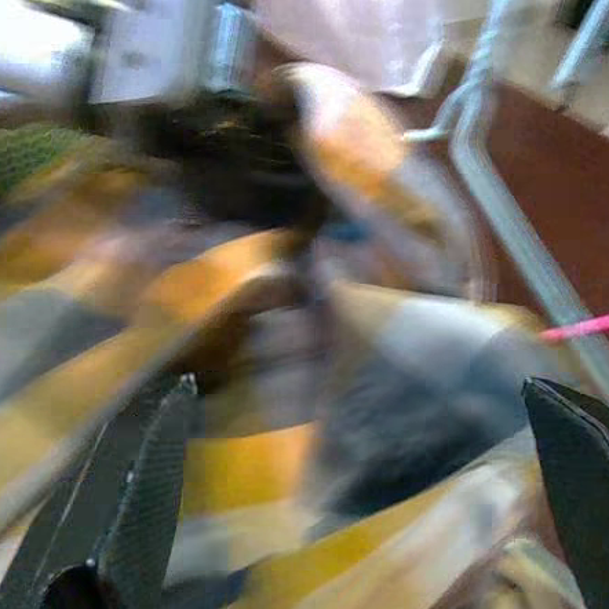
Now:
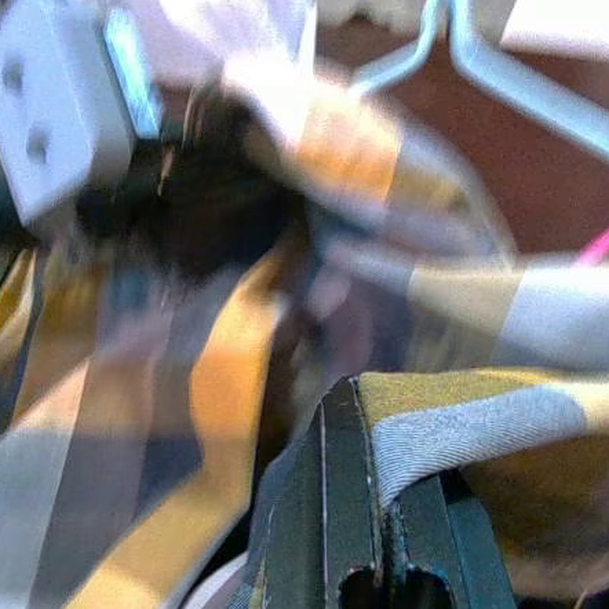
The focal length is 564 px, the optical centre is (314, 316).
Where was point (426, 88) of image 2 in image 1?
[525, 139]
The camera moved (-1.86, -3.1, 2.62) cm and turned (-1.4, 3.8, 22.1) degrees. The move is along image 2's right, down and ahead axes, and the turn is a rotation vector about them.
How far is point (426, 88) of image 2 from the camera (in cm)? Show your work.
In image 1: (525, 139)
Lens distortion: small
Corrected for the turn = (525, 139) rotated by (1.4, -3.8, -22.1) degrees = (403, 68)
Shift in x = 403 − 426 = -23 px
Pixels from centre = 403 − 314 = 89 px
Depth = (focal length × move right − pixels from centre × move ahead) ÷ shift = (564 × (-1.86) − 89 × 2.62) ÷ (-23) = (-1049.04 − 233.18) ÷ (-23) = -1282.22 ÷ (-23) = 55.7 cm
